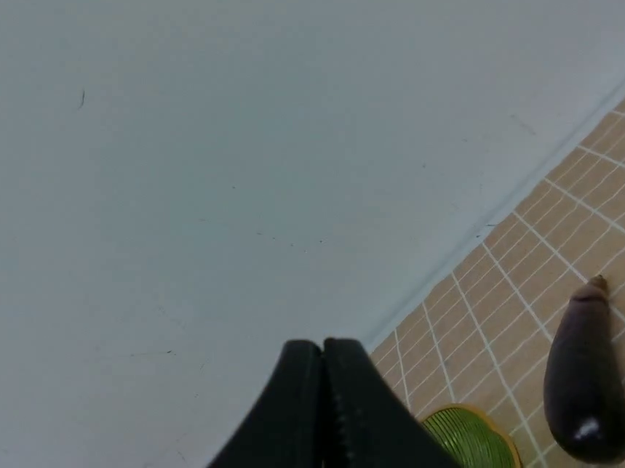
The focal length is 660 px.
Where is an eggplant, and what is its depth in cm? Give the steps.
Position in the image: (586, 380)
Endpoints: (544, 383), (620, 367)
Apparent size = √((620 - 544)² + (383 - 367)²) = 78 px
True size ≈ 4.3 cm
Depth = focal length × true size / apparent size = 660 × 4.3 / 78 = 36.4 cm
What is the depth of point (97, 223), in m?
0.652
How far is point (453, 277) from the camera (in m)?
0.727
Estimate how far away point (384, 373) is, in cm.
69.3
